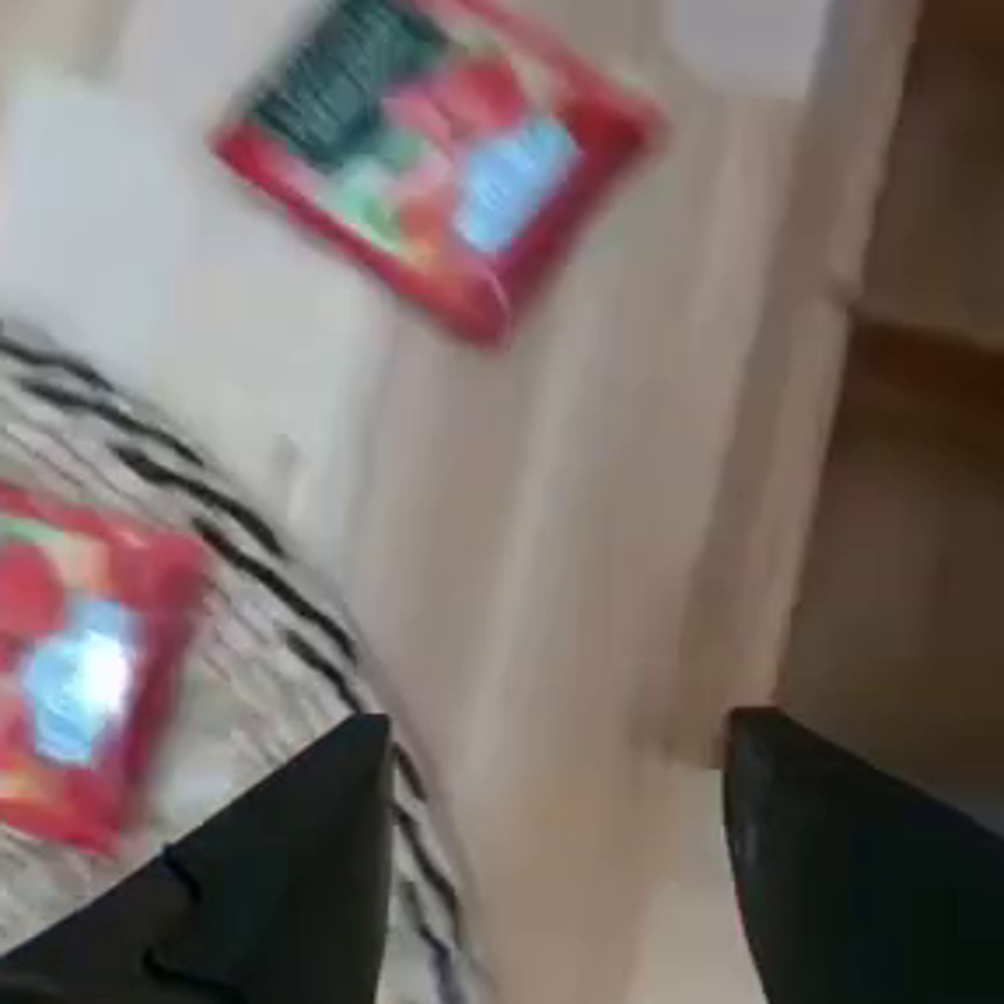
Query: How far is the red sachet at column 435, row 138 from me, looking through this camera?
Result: Its depth is about 24.3 cm.
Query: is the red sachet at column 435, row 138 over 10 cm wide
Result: no
